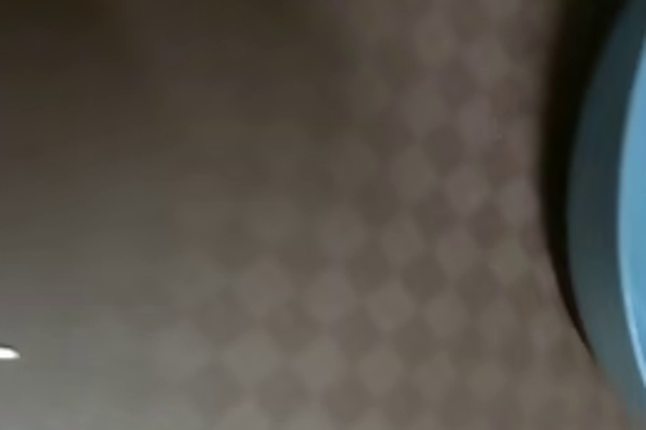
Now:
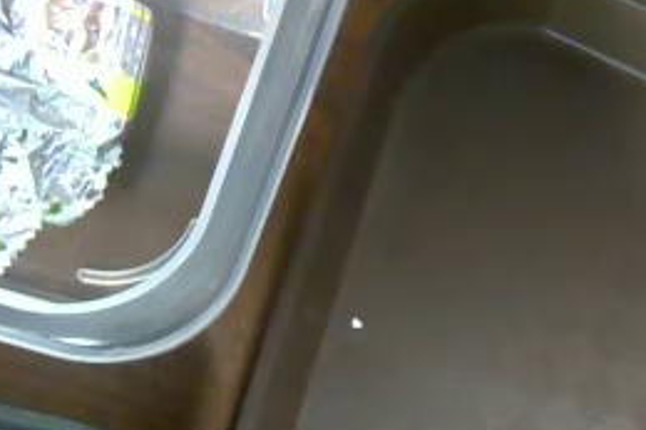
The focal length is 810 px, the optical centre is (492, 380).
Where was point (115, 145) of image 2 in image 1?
out of view
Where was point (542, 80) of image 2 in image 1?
out of view
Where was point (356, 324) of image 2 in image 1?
out of view
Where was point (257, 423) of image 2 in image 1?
out of view
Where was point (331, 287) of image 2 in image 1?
out of view
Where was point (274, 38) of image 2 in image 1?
out of view
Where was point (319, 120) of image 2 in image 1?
out of view
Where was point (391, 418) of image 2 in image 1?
out of view
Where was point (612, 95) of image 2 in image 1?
out of view
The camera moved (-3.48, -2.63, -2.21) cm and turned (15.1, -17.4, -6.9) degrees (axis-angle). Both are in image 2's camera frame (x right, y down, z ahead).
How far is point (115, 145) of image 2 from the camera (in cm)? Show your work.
Match in image 1: out of view, so can't triangulate
Estimated depth: about 16.7 cm
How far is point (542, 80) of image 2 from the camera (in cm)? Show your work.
Match in image 1: out of view, so can't triangulate
Estimated depth: about 22.1 cm
